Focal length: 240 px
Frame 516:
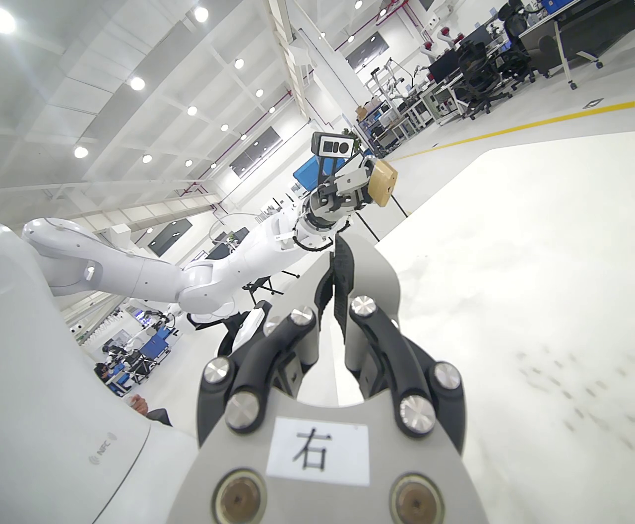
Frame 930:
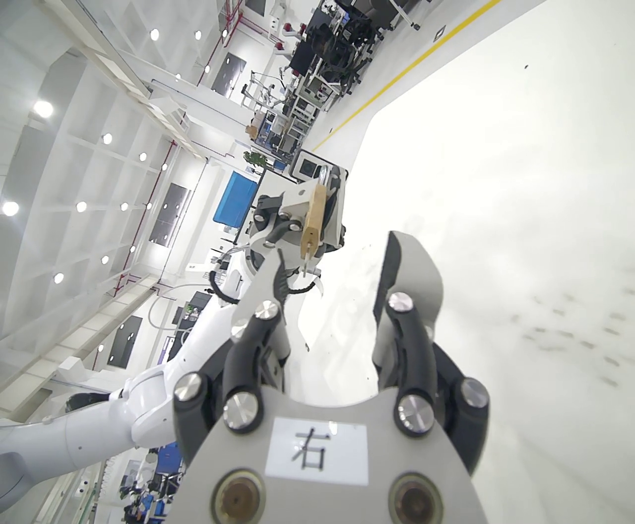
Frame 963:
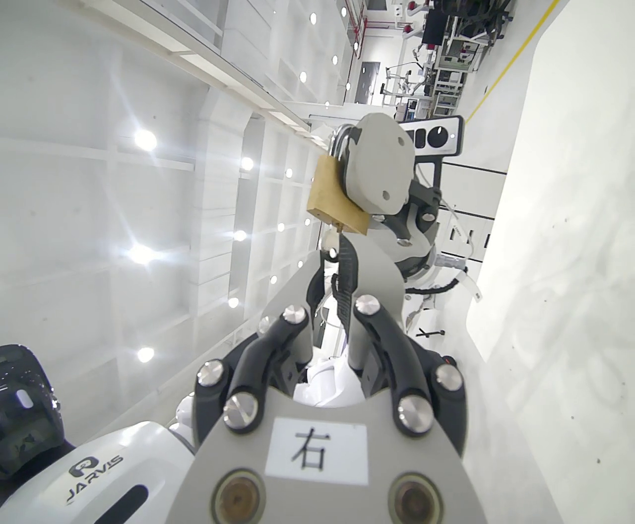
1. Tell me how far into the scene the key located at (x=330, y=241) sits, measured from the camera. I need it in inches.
That's 5.7 inches.
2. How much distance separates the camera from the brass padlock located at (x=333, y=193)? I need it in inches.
About 5.8 inches from the camera.
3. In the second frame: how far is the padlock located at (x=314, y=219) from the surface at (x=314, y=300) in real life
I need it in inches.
About 17.8 inches apart.
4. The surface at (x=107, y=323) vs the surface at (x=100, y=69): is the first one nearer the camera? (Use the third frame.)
No.
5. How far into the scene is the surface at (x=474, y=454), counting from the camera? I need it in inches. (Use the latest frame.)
Maybe 56.5 inches.
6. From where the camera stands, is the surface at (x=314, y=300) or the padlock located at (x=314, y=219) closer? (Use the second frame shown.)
It looks like the padlock located at (x=314, y=219) is nearer.
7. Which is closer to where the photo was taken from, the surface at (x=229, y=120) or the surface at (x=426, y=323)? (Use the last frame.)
Should be the surface at (x=426, y=323).
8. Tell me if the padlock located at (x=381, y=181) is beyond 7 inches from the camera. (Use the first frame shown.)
Yes.
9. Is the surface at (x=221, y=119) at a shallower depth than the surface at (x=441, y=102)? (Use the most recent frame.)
Yes.
